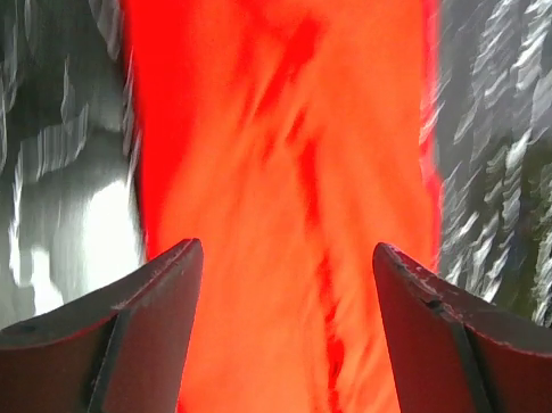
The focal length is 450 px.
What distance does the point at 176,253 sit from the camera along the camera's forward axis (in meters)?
0.128

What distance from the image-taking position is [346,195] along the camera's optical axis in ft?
1.026

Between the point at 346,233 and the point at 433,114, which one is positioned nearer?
the point at 346,233

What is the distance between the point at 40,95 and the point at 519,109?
1.370 feet

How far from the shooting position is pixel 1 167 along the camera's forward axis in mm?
198

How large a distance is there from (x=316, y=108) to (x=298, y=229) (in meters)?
0.079

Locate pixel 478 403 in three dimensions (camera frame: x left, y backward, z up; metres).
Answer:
(-0.032, -0.068, -0.031)

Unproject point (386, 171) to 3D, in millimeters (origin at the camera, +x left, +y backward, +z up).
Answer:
(-84, -332, 27)

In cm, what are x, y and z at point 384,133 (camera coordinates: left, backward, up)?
(-7.9, -32.1, 5.3)

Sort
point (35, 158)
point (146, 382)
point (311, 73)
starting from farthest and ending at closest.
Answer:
point (311, 73) → point (35, 158) → point (146, 382)

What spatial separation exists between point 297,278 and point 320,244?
28 millimetres

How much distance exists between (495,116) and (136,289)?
40.3cm

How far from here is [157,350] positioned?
0.340ft

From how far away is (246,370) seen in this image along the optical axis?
0.990 feet

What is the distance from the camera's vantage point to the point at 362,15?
0.282 metres

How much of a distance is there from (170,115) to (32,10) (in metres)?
0.075

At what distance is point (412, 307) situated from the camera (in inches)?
4.14

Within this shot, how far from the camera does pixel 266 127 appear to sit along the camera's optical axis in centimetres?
26.6

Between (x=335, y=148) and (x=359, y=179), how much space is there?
0.034 meters

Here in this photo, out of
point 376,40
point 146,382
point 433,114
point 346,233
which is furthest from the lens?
point 433,114

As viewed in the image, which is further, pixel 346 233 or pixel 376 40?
pixel 346 233

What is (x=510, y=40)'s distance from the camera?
0.393 metres

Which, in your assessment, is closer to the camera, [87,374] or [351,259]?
[87,374]
